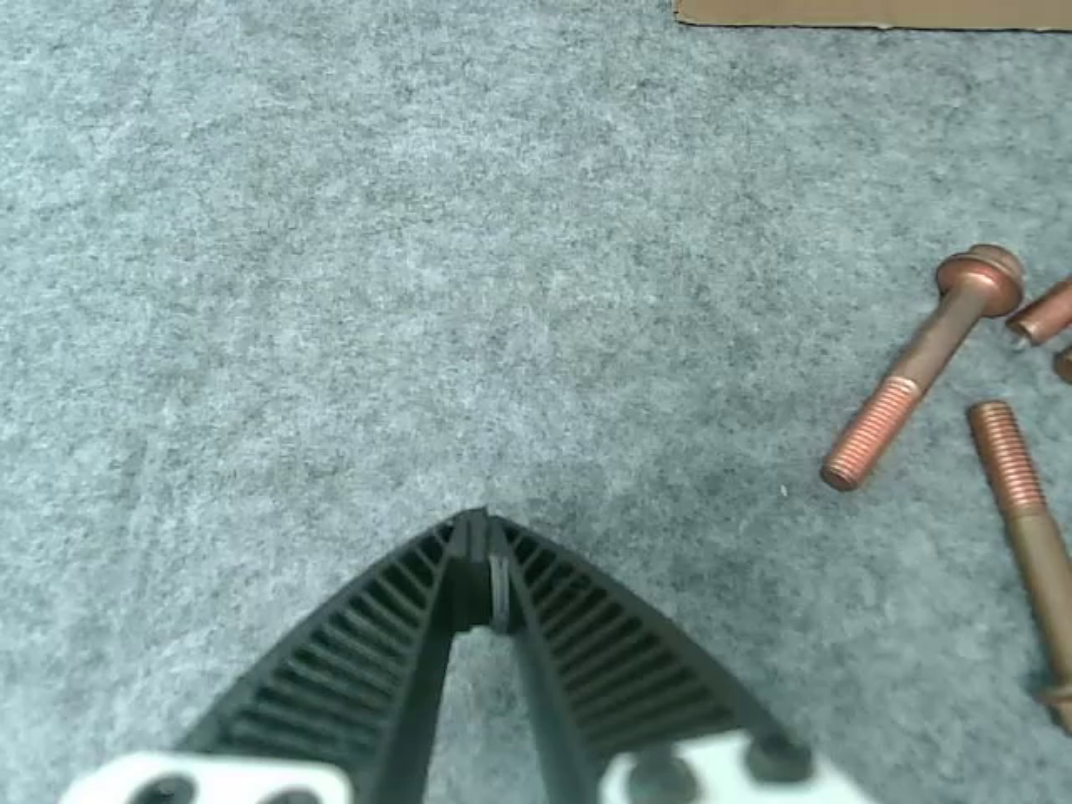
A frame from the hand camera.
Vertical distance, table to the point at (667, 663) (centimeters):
7.4
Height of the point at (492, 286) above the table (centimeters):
0.0
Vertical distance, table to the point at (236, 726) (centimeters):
8.1
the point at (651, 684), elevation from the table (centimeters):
7.7
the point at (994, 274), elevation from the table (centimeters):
1.5
